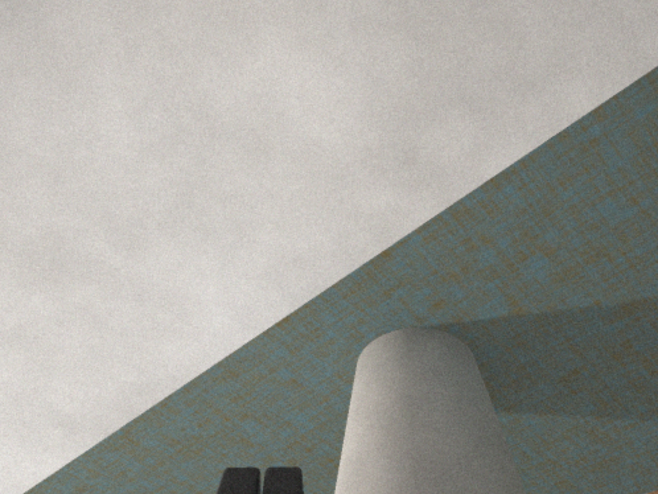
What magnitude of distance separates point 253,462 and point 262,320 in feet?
0.371

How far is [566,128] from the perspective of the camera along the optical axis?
0.559 feet

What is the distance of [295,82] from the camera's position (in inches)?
6.59

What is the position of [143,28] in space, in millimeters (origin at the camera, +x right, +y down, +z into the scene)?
(-59, -69, 160)

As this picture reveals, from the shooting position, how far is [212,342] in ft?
0.796

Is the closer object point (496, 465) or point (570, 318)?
point (496, 465)

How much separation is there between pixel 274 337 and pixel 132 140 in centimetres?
10.6

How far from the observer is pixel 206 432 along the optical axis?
0.284 meters

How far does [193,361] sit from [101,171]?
105 mm

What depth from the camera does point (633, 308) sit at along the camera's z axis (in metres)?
0.213

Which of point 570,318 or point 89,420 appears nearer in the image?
point 570,318

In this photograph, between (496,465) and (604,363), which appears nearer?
(496,465)

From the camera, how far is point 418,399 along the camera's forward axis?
0.192 metres

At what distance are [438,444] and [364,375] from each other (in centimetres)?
5.2

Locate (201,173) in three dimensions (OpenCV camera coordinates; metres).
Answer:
(-0.047, -0.027, 0.190)

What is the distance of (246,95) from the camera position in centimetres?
17.1

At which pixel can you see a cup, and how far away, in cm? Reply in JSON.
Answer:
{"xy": [426, 453], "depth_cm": 17.1}

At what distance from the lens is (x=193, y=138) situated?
18.1 centimetres
